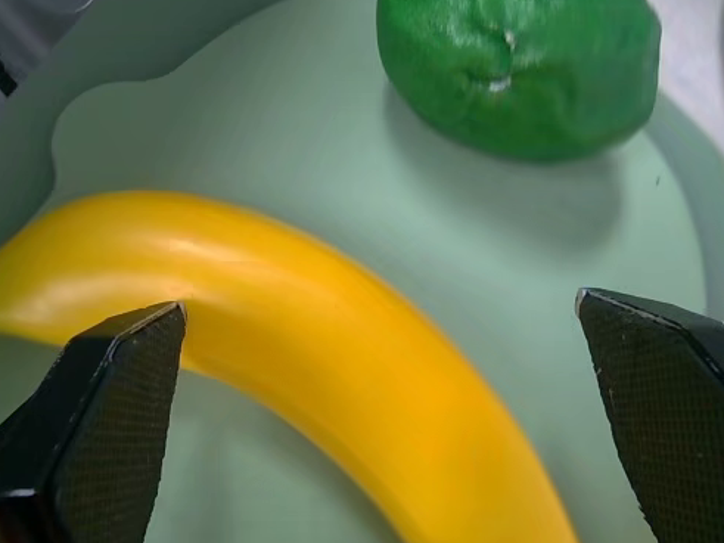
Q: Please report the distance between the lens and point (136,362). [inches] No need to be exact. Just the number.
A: 3
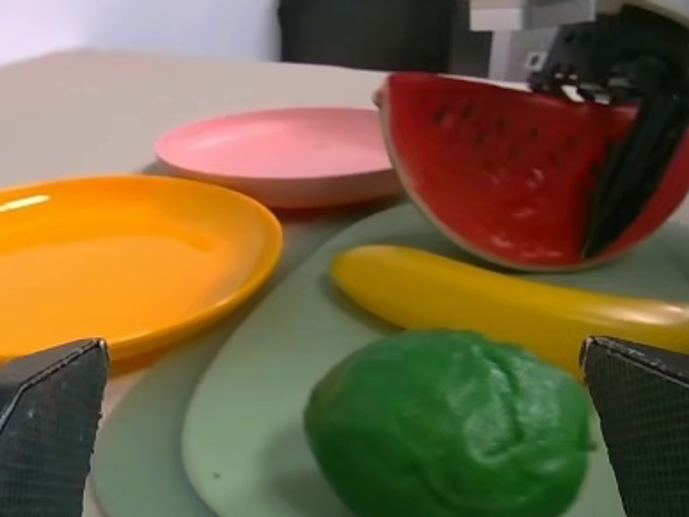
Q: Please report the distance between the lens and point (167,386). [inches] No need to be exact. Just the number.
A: 9
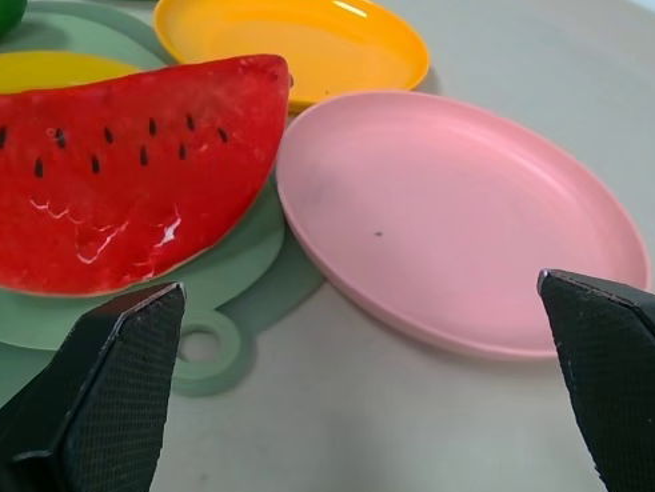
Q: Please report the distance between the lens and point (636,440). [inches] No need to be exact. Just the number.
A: 3
